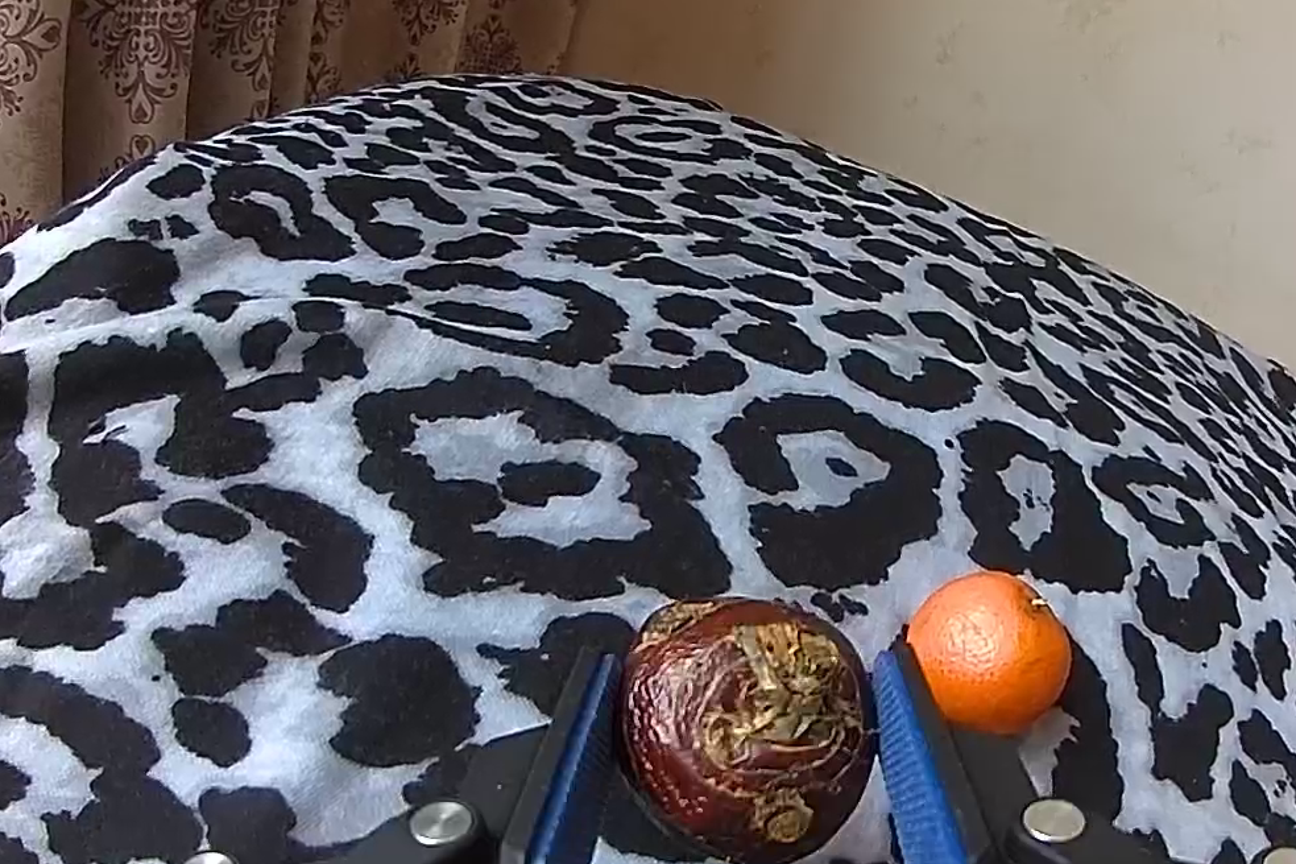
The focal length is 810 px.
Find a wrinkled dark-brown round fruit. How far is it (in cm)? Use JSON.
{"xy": [744, 698], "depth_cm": 10.4}
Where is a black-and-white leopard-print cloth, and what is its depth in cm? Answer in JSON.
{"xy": [261, 490], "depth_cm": 16.8}
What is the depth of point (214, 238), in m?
0.212
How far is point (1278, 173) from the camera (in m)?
0.815
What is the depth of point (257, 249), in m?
0.222
